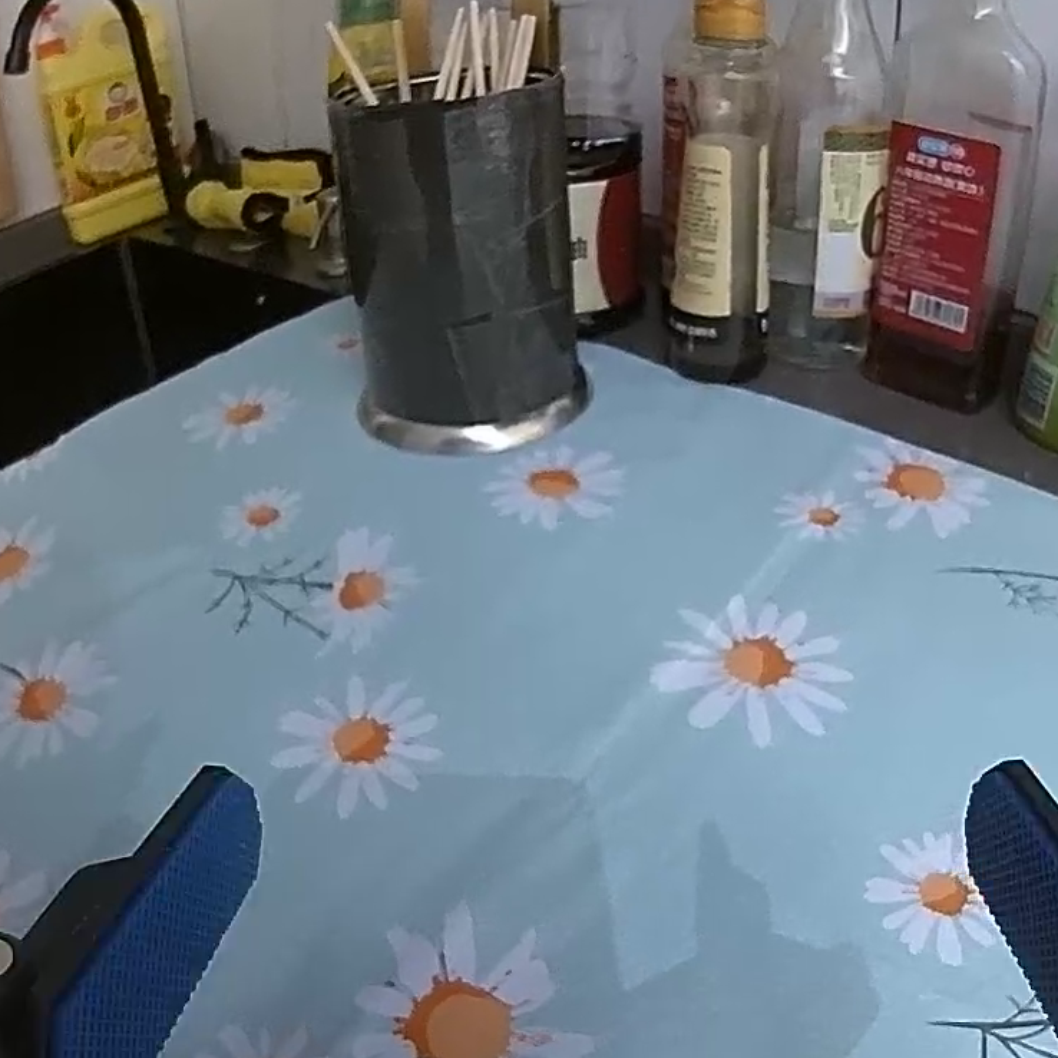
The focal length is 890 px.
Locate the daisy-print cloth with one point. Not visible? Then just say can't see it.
<820, 720>

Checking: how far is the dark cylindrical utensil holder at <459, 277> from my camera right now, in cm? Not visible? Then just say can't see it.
36 centimeters

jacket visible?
no

